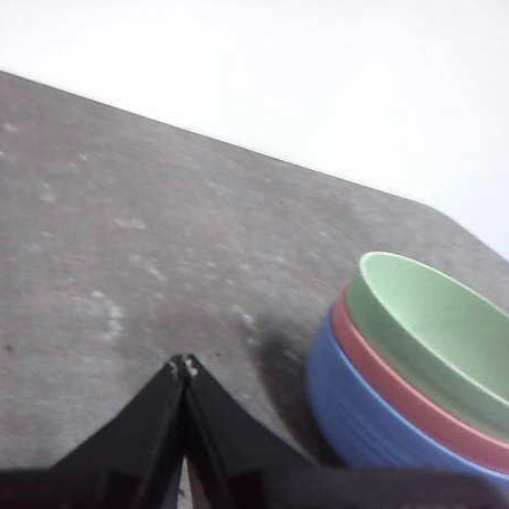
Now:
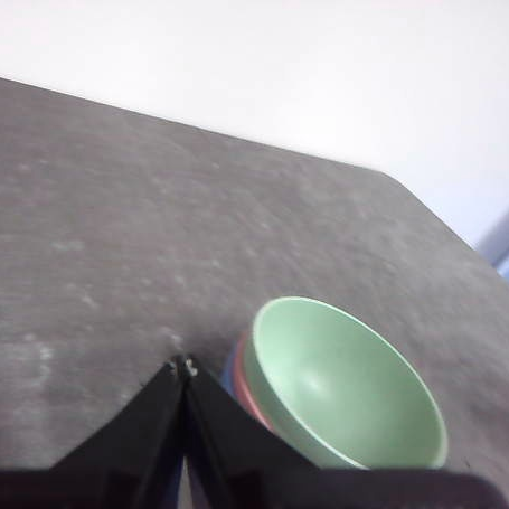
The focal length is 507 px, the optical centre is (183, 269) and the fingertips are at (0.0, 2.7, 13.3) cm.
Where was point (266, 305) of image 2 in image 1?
[366, 254]
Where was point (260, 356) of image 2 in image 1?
[370, 292]
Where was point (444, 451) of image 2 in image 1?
out of view
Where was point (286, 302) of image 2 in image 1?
[386, 256]
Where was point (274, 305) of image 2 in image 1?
[373, 256]
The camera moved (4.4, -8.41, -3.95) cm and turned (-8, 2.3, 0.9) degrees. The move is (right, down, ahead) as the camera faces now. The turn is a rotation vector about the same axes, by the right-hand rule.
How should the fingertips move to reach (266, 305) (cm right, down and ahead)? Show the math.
In image 1: (366, 254)
Lens distortion: small
With the camera's turn undone = (366, 254) rotated by (8, -2.3, -0.9) degrees = (345, 180)
Shift in y = 180 - 305 = -125 px
Pixels from centre = 180 - 269 = -89 px
Depth = (focal length * move down - pixels from centre * move ahead) / shift = (507 * (-8.41) - (-89) * (-3.95)) / (-125) = (-4263.87 - 351.55) / (-125) = -4615.42 / (-125) = 36.9 cm
Right of the camera = (x - centre x) * depth / focal length = (266 - 183) * 36.9 / 507 = 6.0 cm
Down from the camera = (y - centre y) * depth / focal length = (305 - 269) * 36.9 / 507 = 2.6 cm
From the fingertips = (right, down, depth) - fingertips = (6.0, 2.6, 36.9) - (0.0, 2.7, 13.3) = (6.0, -0.1, 23.6) cm
Between the fingers? no
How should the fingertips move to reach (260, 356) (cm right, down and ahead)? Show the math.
In image 1: (370, 292)
Lens distortion: small
With the camera's turn undone = (370, 292) rotated by (8, -2.3, -0.9) degrees = (348, 218)
Shift in y = 218 - 356 = -138 px
Pixels from centre = 218 - 269 = -51 px
Depth = (focal length * move down - pixels from centre * move ahead) / shift = (507 * (-8.41) - (-51) * (-3.95)) / (-138) = (-4263.87 - 201.45) / (-138) = -4465.32 / (-138) = 32.4 cm
Right of the camera = (x - centre x) * depth / focal length = (260 - 183) * 32.4 / 507 = 4.9 cm
Down from the camera = (y - centre y) * depth / focal length = (356 - 269) * 32.4 / 507 = 5.6 cm
From the fingertips = (right, down, depth) - fingertips = (4.9, 5.6, 32.4) - (0.0, 2.7, 13.3) = (4.9, 2.9, 19.1) cm
Between the fingers? no
